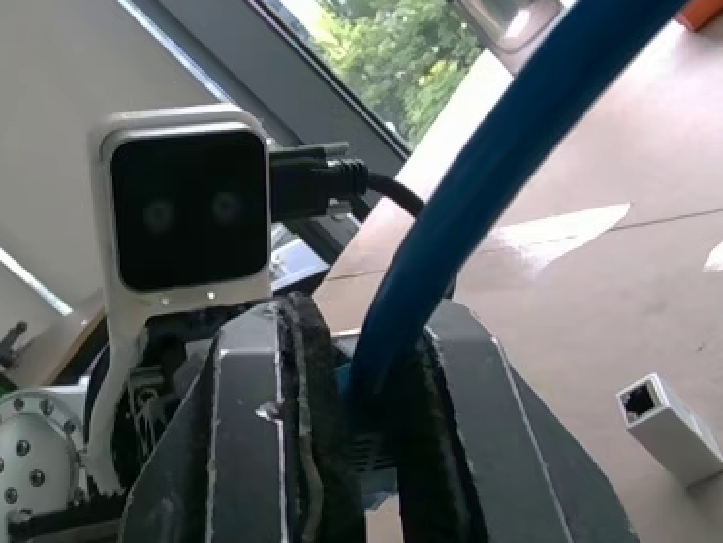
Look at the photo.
sensor-to-point <646, 313> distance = 34.9 cm
camera depth of point <214, 167> = 19.5 cm
camera proximity point <179, 123> vs point <475, 402> = point <475, 402>
